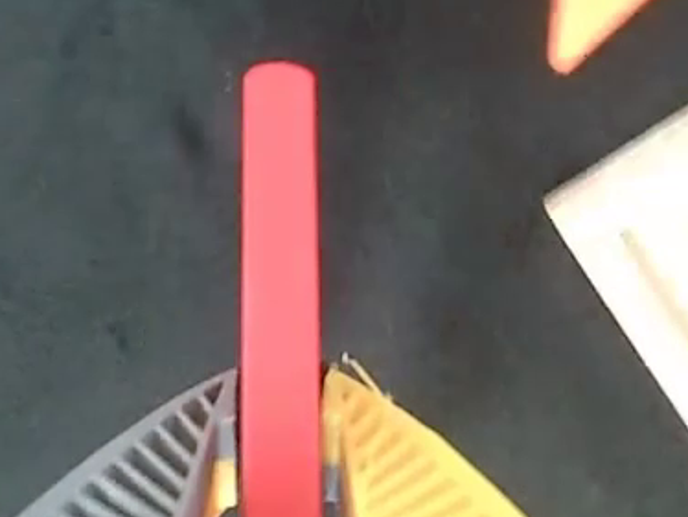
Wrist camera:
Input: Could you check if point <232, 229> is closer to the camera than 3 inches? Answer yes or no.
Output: no
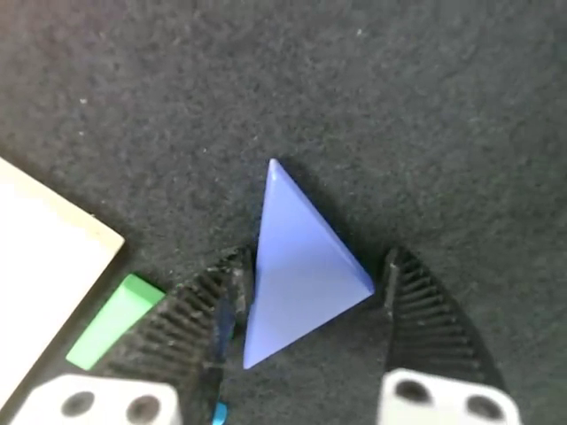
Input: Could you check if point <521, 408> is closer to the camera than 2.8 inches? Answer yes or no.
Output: no
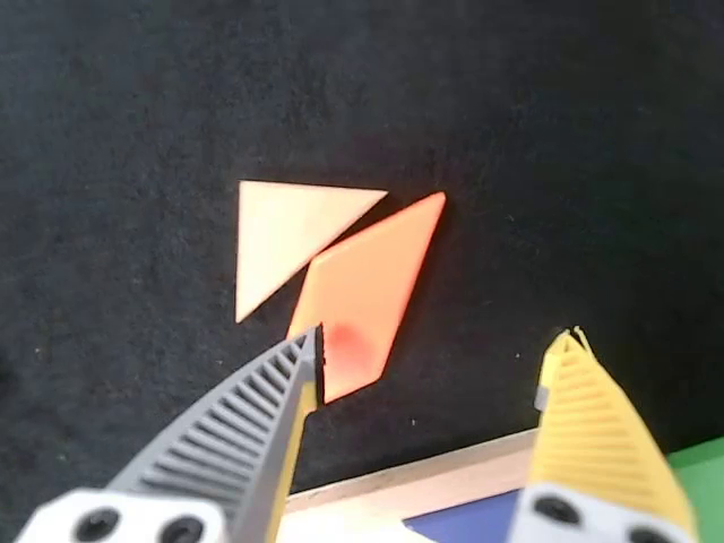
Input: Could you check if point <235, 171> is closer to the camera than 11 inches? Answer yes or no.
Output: yes
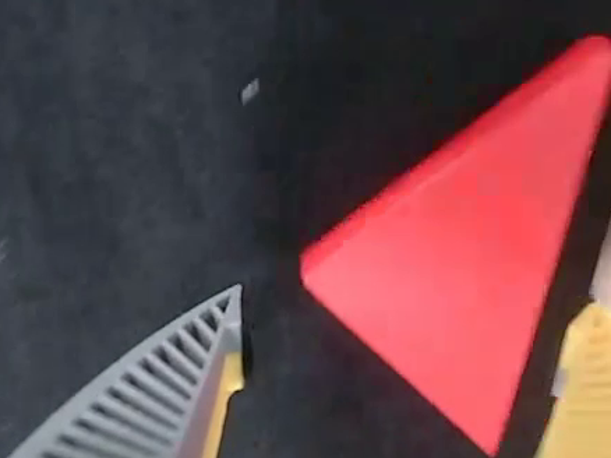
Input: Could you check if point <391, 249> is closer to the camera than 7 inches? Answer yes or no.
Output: yes
